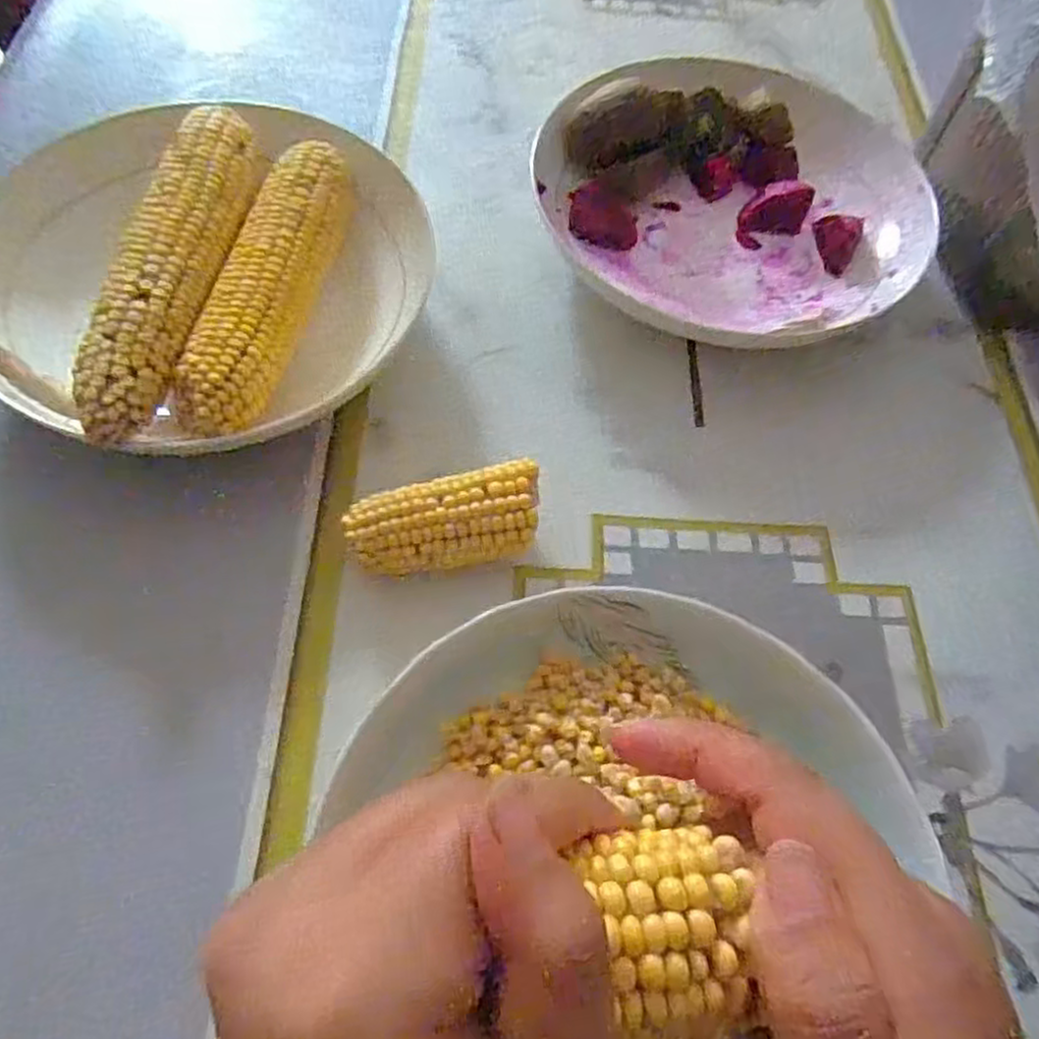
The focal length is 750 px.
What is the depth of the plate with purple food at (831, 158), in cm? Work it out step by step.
Edge pixels: (536, 196), (936, 199)
Real span ≈ 21.5 cm
Span in pixels = √((936 − 536)² + (199 − 196)²) = 400 px
Distance from the camera = focal length × real span / span in pixels = 750 × 21.5 / 400 = 40.3 cm
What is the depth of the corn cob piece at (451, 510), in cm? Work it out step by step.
Edge pixels: (345, 548), (539, 501)
Real span ≈ 8.1 cm
Span in pixels = √((539 − 345)² + (548 − 501)²) = 200 px
Distance from the camera = focal length × real span / span in pixels = 750 × 8.1 / 200 = 30.4 cm
